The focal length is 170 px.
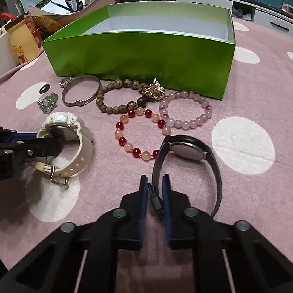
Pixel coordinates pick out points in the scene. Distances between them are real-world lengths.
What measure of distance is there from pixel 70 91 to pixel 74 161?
13.6cm

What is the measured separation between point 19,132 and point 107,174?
16.0 centimetres

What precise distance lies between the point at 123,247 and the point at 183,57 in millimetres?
167

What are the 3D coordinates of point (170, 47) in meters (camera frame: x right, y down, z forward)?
(0.023, -0.099, 0.147)

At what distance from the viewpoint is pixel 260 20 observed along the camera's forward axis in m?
1.020

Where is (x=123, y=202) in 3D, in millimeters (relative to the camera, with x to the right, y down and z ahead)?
(-14, 33, 94)

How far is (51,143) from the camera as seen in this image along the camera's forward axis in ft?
0.492

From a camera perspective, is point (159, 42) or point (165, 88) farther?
point (165, 88)

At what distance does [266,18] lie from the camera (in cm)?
95.9

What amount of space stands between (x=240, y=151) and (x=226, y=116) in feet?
0.145

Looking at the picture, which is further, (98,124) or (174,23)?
(174,23)

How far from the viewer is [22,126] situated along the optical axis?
198 mm

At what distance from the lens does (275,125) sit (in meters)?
0.153

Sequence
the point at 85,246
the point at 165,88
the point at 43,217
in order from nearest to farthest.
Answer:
the point at 85,246 → the point at 43,217 → the point at 165,88

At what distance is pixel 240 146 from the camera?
14.6cm

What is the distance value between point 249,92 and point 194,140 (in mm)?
132

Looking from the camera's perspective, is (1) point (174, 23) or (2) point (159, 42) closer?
(2) point (159, 42)

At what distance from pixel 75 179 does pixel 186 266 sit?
122 millimetres

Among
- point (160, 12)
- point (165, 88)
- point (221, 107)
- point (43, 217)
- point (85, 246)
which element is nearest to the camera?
point (85, 246)

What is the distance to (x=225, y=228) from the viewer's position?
7.0cm

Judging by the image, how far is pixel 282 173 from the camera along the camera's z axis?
12.4 centimetres

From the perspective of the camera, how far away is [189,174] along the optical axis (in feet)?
0.457

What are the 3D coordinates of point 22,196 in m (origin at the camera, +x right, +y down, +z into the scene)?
(-0.136, 0.056, 0.142)
